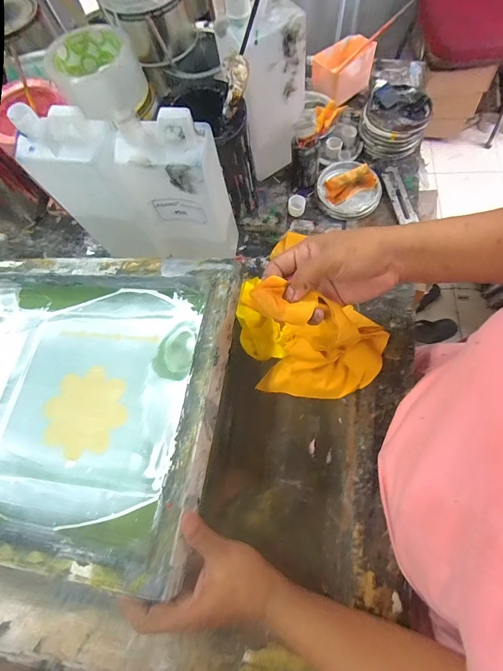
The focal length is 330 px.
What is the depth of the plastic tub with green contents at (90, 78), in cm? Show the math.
Edges: (78, 28), (125, 120)
Actual size ≈ 11.7 cm
Apparent size = sqrt((125 - 78)^2 + (120 - 28)^2) = 103 px
Distance = focal length * actual size / apparent size = 330 * 11.7 / 103 = 37.5 cm
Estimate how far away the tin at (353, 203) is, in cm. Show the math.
Edges: (315, 191), (382, 191)
Actual size ≈ 10.5 cm
Apparent size = 382 - 315 = 67 px
Distance = focal length * actual size / apparent size = 330 * 10.5 / 67 = 51.7 cm
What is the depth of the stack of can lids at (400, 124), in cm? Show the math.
Edges: (384, 80), (384, 159)
Actual size ≈ 12.8 cm
Apparent size = 159 - 80 = 79 px
Distance = focal length * actual size / apparent size = 330 * 12.8 / 79 = 53.5 cm
